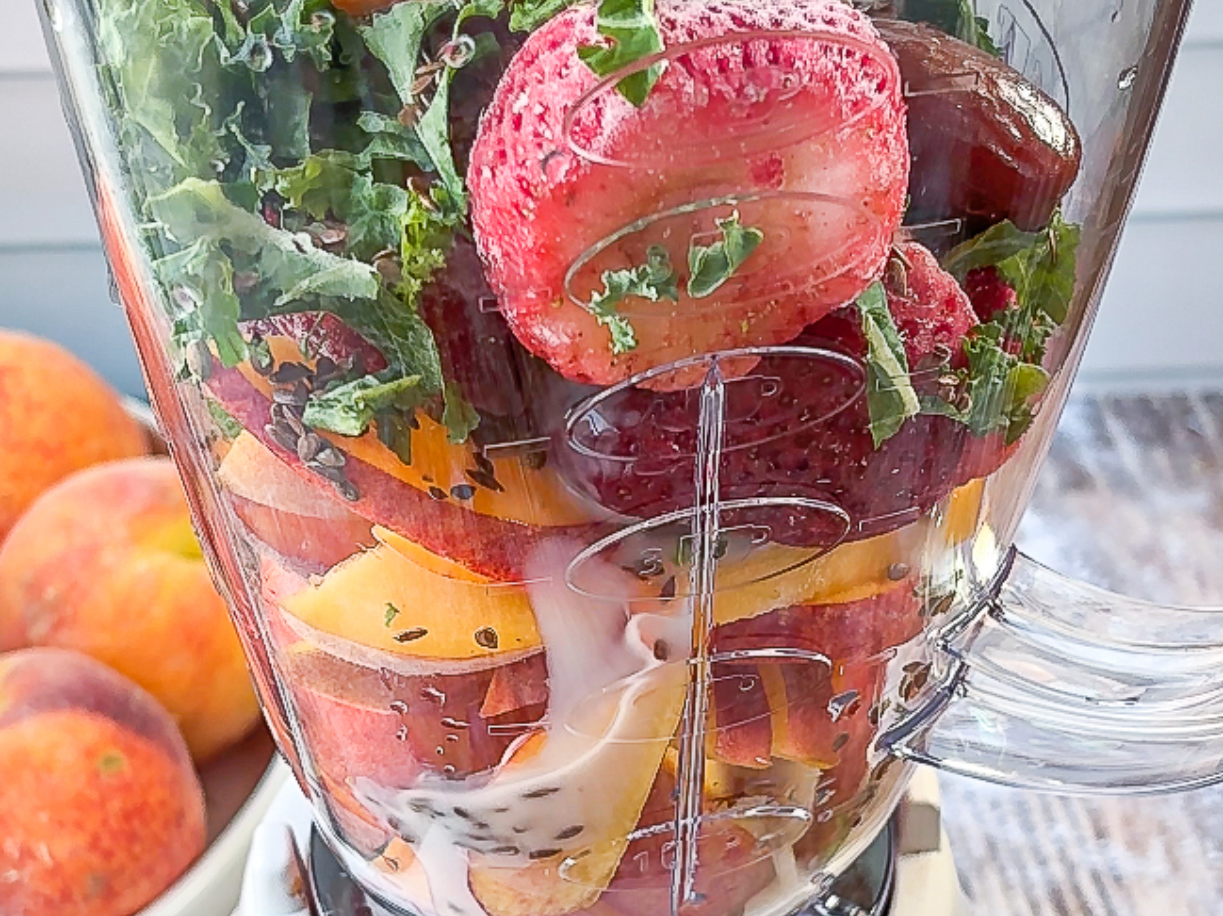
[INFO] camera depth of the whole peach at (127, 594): 44.9 centimetres
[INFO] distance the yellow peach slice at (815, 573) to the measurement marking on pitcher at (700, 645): 1.4 centimetres
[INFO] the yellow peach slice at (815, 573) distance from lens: 30.6 centimetres
